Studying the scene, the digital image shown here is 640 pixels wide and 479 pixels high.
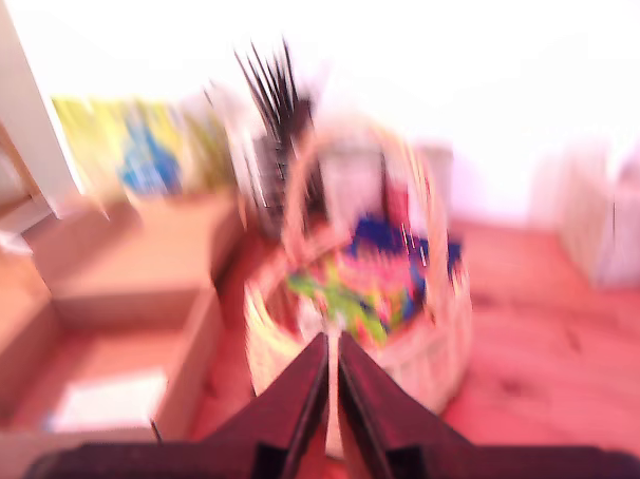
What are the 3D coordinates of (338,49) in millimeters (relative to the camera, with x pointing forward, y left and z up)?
(760, -29, 300)

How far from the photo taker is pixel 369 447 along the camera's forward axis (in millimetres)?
85

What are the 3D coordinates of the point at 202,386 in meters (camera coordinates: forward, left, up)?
(0.501, 0.123, -0.154)

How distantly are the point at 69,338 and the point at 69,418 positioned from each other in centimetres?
13.7

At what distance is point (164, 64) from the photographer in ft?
3.062

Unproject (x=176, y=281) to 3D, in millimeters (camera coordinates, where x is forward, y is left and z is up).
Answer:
(575, 172, -50)

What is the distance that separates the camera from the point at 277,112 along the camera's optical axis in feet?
2.446

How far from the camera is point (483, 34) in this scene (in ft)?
2.150

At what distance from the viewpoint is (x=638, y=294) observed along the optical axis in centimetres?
56.6

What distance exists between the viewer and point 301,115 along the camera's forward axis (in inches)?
29.13

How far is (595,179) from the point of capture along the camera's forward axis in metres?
0.571

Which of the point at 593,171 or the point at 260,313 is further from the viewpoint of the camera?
the point at 593,171

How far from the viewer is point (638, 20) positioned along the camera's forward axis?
1.869ft

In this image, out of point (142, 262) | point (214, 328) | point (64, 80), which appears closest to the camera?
point (214, 328)

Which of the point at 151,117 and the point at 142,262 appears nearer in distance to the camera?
the point at 142,262

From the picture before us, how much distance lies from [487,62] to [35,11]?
3.056 feet

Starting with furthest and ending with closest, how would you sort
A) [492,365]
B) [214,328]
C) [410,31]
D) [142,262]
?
1. [410,31]
2. [142,262]
3. [214,328]
4. [492,365]

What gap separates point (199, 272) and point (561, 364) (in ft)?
1.366

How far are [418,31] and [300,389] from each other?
696 mm

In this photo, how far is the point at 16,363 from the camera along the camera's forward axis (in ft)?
1.652

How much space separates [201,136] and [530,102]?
0.526m

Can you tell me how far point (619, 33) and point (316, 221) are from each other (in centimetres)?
48.7
